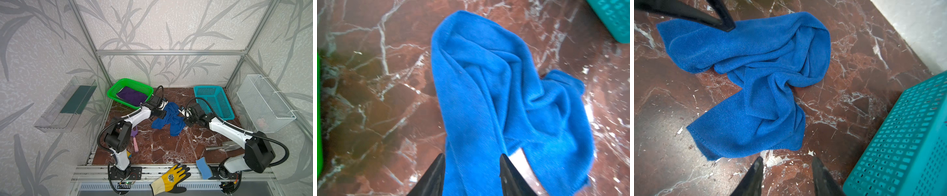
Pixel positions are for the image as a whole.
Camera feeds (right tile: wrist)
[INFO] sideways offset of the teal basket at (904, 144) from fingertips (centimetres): 17.9 to the right
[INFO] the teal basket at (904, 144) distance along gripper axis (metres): 0.055
